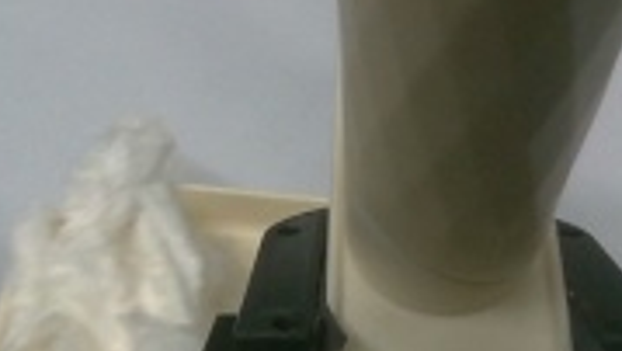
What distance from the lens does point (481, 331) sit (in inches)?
3.17

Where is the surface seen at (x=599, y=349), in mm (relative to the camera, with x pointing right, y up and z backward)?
(30, -18, -75)

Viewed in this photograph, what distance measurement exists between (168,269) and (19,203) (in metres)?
0.10

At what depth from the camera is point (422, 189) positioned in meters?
0.07

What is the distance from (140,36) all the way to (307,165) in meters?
0.09

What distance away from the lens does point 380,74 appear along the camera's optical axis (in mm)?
62

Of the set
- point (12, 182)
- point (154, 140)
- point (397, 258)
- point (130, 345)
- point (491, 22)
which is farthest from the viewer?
point (12, 182)

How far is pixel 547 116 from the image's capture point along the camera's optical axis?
61 mm

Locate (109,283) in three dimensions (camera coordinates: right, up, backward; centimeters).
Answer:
(-4.7, -2.6, -17.9)

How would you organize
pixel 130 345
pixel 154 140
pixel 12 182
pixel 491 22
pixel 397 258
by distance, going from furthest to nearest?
1. pixel 12 182
2. pixel 154 140
3. pixel 130 345
4. pixel 397 258
5. pixel 491 22

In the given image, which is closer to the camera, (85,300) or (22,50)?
(85,300)

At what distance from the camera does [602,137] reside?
245 mm

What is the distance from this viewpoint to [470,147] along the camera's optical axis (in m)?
0.06

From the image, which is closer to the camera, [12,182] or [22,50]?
[12,182]

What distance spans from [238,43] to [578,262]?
0.22 m

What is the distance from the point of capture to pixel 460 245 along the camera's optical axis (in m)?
0.07

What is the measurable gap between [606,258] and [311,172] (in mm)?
161

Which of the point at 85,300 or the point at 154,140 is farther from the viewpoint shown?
the point at 154,140

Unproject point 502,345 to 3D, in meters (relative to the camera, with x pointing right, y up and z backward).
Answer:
(0.021, -0.018, -0.079)

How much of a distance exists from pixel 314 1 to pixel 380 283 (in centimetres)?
23.2

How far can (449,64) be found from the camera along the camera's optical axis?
0.06 meters

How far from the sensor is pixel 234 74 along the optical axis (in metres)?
0.28

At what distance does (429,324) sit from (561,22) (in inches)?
1.56
